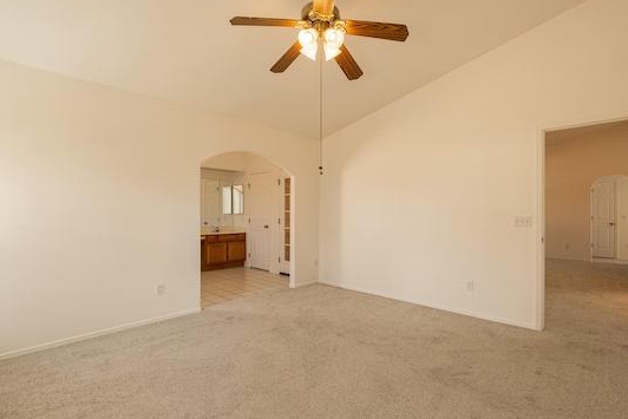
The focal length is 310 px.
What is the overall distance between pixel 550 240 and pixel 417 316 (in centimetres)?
667

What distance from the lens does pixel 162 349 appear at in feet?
9.42

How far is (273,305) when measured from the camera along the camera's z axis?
13.7 feet

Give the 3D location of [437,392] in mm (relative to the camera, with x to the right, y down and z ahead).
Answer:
(852, 1257, 2013)

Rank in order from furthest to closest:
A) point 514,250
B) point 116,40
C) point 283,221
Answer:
point 283,221
point 514,250
point 116,40

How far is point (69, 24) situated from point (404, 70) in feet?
10.3

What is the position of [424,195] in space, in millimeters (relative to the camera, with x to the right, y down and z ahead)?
(1508, -188, 4077)

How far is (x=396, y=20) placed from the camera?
2.89 m

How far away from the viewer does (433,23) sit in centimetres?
294

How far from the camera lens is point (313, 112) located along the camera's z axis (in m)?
4.51

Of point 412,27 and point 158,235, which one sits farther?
point 158,235

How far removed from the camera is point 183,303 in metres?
3.87

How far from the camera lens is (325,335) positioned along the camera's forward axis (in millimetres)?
3091

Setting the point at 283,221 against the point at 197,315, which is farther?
the point at 283,221

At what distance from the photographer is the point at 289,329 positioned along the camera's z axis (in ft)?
10.8

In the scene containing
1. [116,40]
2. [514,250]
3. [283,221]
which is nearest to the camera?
[116,40]

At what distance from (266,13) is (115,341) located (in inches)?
130

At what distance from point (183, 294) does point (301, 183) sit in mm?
2493

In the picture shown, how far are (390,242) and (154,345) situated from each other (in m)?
3.13

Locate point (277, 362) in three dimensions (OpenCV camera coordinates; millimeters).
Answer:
(-287, 1274, 2544)

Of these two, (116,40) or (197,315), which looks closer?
(116,40)

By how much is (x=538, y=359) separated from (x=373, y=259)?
8.30ft

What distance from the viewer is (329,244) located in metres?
5.40
